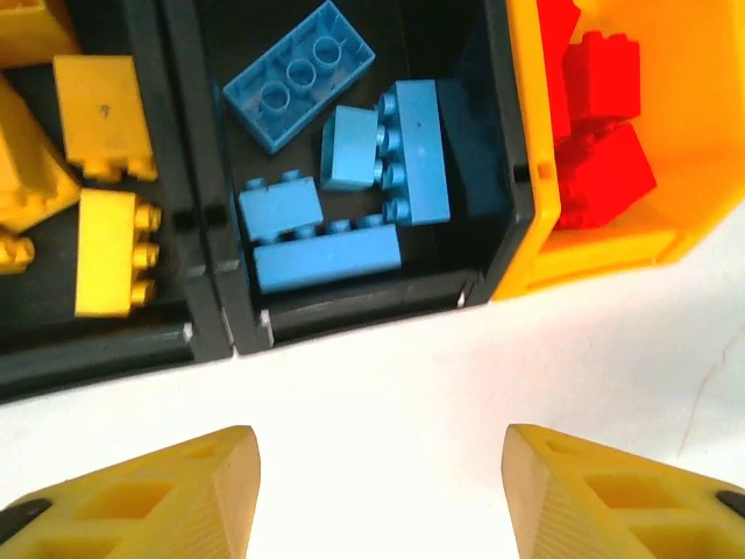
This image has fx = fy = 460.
The left/right gap between the gripper fingers and the yellow bin @ (611,247) measures 5 in to the right.
The fingertips would draw level with the black bin @ (99,351) after a forward move of 3 in.
I need to move sideways to line up with the black bin @ (99,351), and the move is 4 in to the left.
The remaining forward travel before the fingers are even with the yellow bin @ (611,247) is 6 in.
